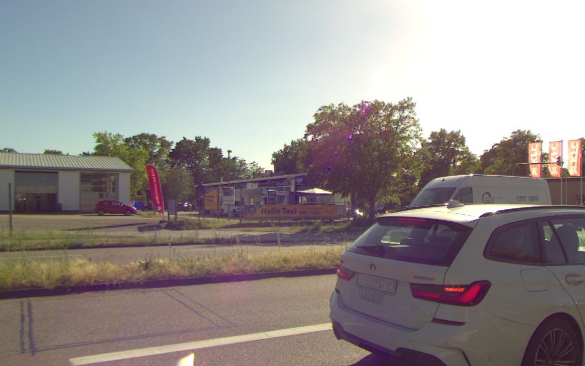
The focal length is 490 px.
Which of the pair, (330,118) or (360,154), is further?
(330,118)

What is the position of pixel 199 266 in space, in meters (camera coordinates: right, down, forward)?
(-1.73, 1.49, 9.16)

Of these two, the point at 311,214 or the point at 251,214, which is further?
the point at 311,214

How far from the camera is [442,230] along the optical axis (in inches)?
150

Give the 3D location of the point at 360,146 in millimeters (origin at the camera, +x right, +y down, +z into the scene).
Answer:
(4276, -2176, 30922)

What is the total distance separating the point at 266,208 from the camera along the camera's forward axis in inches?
1369

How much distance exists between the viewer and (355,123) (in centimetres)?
3010

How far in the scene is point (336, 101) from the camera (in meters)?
34.0

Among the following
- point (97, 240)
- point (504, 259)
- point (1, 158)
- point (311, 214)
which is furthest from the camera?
point (1, 158)

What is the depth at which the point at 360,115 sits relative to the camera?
32.1 meters

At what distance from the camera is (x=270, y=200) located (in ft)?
114

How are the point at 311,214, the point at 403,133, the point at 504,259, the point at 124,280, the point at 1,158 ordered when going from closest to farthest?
the point at 504,259 → the point at 124,280 → the point at 403,133 → the point at 311,214 → the point at 1,158

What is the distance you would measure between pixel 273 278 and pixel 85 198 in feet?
163

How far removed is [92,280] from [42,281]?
72cm

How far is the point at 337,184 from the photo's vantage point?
32.4 metres

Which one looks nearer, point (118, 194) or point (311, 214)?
point (311, 214)

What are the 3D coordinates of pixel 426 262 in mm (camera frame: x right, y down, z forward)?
(929, 528, 3377)

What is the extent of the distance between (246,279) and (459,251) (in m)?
5.95

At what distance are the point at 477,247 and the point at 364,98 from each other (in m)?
30.3

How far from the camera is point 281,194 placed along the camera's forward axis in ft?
142

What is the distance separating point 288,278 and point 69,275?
3.68 meters

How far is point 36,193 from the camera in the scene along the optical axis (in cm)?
5229

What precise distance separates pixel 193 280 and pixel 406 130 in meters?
26.5
